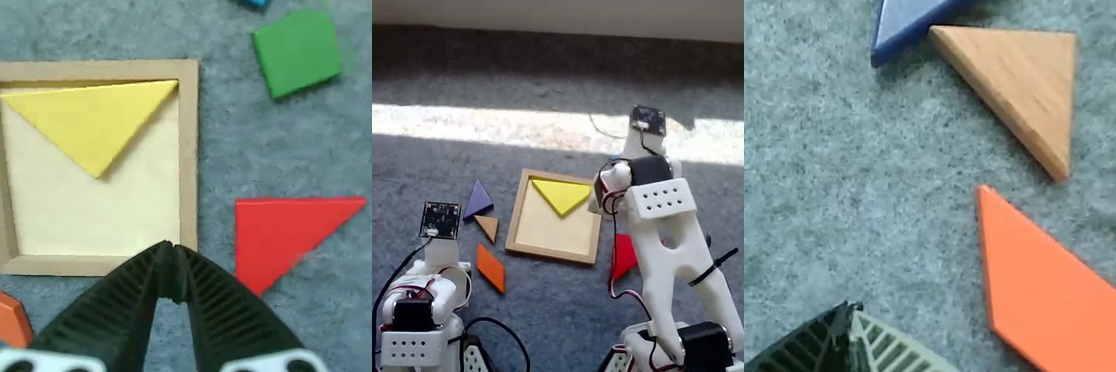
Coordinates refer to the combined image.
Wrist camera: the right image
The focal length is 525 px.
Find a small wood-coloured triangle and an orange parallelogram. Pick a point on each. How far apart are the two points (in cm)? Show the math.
Small wood-coloured triangle: at (1019, 78), depth ≈ 12.4 cm
Orange parallelogram: at (1068, 327), depth ≈ 12.0 cm
Offset across the image ≈ 5.8 cm
Depth offset = 12.4 - 12.0 = 0.4 cm
Distance = √(offset across the image² + depth offset²) = √(5.8² + 0.4²) = 5.8 cm
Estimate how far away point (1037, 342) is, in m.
0.120
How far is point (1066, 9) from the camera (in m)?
0.133
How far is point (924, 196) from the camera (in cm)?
13.2
